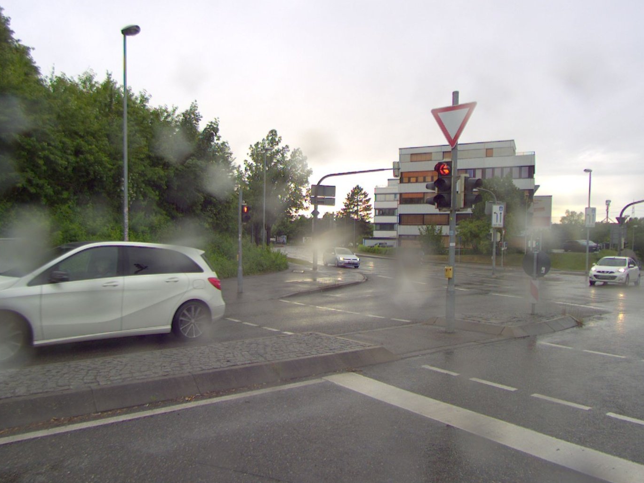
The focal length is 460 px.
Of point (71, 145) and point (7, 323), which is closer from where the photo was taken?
point (7, 323)

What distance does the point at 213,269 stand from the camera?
7.69 metres

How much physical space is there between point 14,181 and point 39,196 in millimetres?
1813

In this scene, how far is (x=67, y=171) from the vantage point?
1601 cm

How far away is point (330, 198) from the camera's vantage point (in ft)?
98.4

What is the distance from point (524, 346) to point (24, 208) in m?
14.9

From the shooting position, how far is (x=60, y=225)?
1372cm

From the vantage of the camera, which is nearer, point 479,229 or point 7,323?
point 7,323

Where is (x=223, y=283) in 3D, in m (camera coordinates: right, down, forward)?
(-1.68, 0.68, 7.75)

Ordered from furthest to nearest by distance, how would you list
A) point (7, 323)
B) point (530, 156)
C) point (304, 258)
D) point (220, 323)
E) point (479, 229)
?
1. point (530, 156)
2. point (479, 229)
3. point (304, 258)
4. point (220, 323)
5. point (7, 323)

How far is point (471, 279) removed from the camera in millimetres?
11034

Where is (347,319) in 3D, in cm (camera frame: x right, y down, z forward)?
(50, 152, 948)

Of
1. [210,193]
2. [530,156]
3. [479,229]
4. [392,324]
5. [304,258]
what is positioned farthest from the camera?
[530,156]

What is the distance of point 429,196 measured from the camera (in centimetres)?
906

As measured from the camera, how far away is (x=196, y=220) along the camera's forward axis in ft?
77.2

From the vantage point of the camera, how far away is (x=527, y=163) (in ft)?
223

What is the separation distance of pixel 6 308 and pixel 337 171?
25150 mm

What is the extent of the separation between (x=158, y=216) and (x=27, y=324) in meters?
15.5

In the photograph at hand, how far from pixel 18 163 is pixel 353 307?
430 inches

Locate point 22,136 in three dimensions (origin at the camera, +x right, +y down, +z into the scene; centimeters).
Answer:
(-904, -306, 1326)

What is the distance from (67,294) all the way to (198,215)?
61.1 feet

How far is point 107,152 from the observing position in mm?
17961
